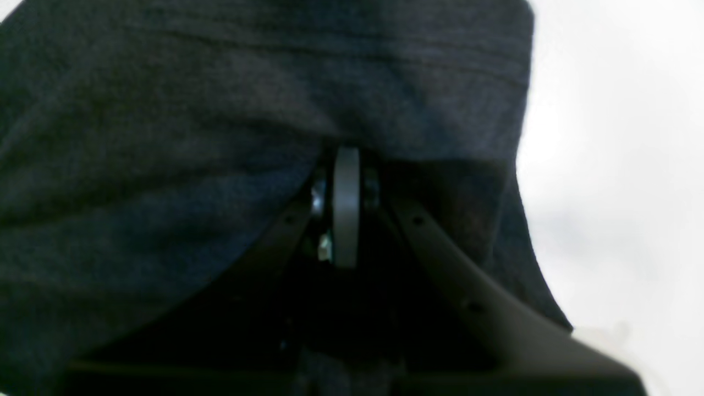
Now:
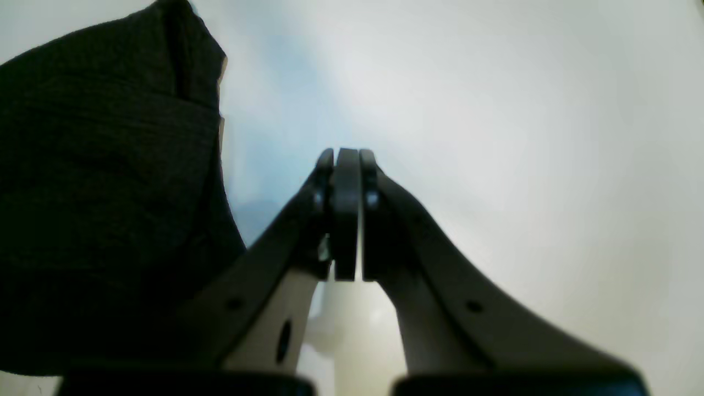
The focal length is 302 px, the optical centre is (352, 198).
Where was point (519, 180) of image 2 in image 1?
out of view
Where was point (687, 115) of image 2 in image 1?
out of view
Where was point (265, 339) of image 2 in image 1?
on the gripper
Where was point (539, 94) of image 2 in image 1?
out of view
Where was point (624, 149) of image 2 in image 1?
out of view
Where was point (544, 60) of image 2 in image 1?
out of view
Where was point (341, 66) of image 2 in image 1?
out of view
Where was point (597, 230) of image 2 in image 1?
out of view
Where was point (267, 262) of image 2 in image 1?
on the gripper
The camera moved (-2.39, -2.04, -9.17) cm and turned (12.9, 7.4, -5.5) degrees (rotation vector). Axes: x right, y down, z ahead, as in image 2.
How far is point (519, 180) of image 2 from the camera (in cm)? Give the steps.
Match in image 1: out of view, so can't triangulate
Estimated depth ≈ 19.3 cm
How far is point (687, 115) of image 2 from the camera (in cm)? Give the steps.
Match in image 1: out of view, so can't triangulate
Estimated depth ≈ 18.7 cm
